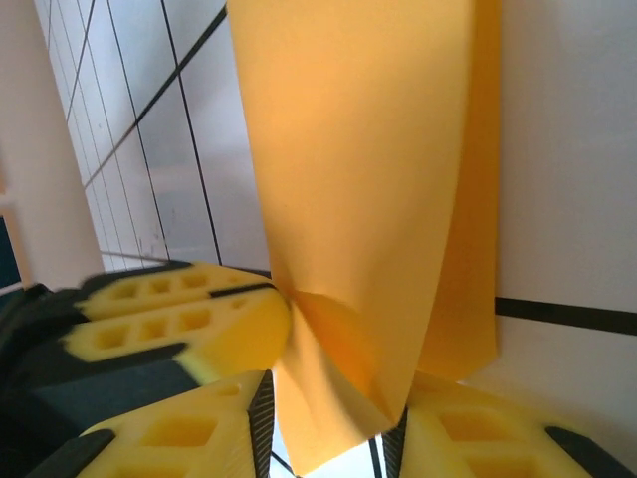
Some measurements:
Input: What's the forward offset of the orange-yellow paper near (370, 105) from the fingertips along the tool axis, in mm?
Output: Roughly 26mm
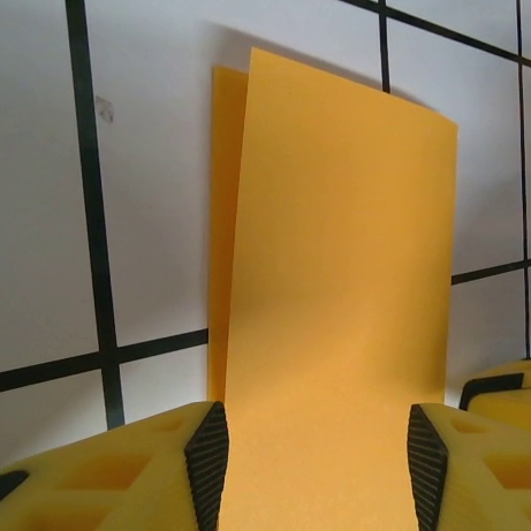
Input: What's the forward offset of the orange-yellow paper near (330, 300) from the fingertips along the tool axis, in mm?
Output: Roughly 51mm
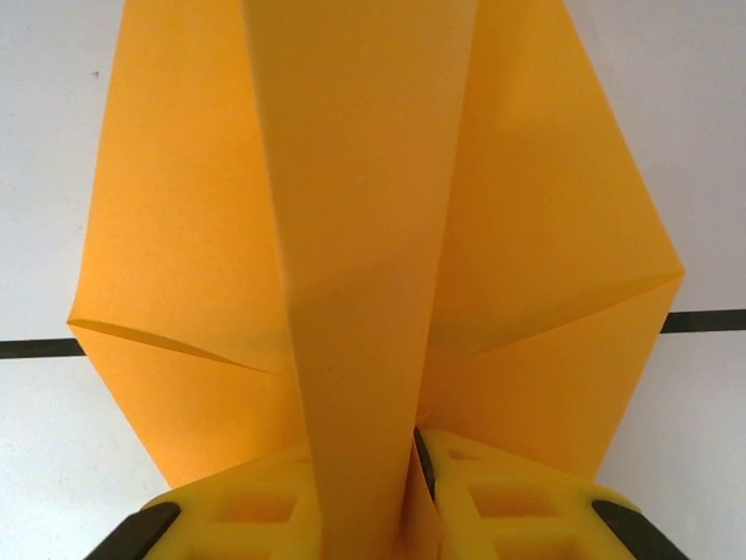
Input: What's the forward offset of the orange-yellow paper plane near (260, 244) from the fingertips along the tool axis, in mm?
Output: Roughly 17mm
